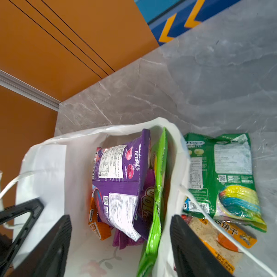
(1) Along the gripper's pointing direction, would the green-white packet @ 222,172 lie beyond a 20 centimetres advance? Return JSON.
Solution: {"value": false}
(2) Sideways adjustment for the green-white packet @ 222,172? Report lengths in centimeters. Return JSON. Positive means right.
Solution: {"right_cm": 19.3}
